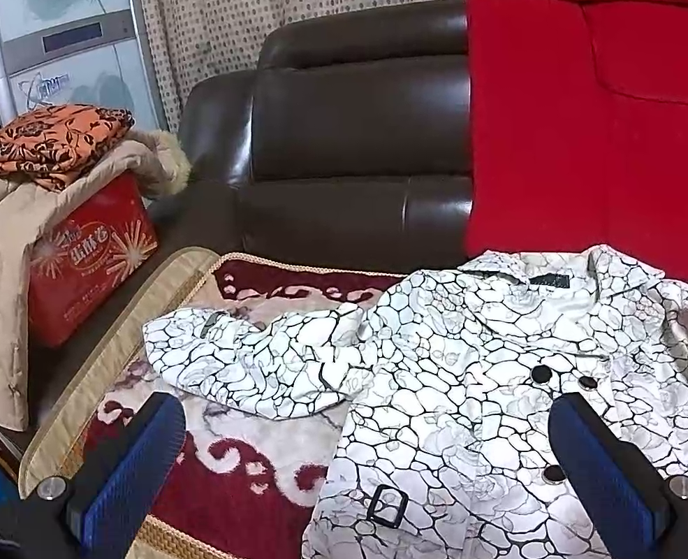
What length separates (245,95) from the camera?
95.3 cm

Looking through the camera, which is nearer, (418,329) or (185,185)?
(418,329)

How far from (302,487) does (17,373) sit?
16.77 inches

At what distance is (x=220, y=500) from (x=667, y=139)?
2.746 ft

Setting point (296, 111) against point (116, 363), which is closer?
point (116, 363)

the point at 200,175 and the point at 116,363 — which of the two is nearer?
the point at 116,363

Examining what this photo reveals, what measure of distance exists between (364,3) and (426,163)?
0.575 metres

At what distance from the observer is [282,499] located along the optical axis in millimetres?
391

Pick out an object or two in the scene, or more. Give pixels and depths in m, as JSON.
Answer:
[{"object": "brown leather sofa", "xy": [357, 126], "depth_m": 0.799}, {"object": "red box", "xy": [87, 253], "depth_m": 0.615}]

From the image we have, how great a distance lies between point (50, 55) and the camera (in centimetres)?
74.2

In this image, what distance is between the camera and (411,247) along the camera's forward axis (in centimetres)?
73.2

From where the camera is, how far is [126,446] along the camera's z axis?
85 millimetres

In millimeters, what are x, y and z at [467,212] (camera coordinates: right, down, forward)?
(208, -114, 700)

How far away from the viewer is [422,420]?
41.4cm

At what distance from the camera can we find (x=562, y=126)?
2.100 ft

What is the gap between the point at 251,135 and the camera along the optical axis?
3.030 feet

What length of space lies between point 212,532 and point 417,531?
0.218m

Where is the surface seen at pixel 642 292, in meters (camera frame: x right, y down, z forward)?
(0.401, 0.019, 0.478)
